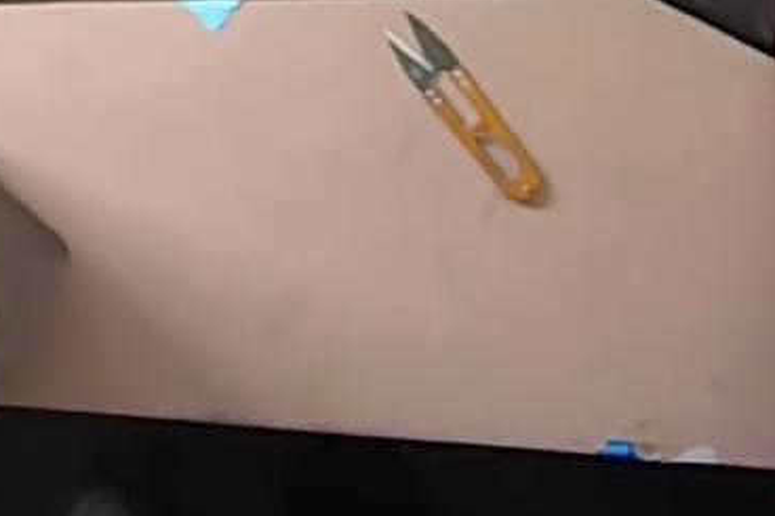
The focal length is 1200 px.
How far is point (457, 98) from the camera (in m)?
0.568
